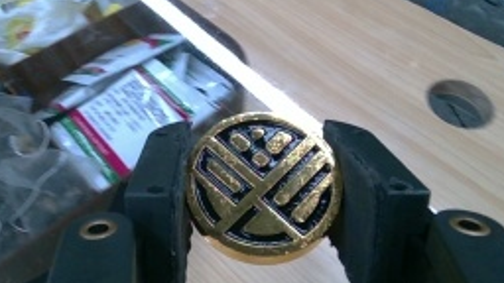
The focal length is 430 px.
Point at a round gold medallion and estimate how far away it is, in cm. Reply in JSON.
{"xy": [264, 181], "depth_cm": 8.1}
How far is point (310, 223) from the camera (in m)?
0.078
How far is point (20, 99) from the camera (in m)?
0.255
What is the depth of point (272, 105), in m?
0.329
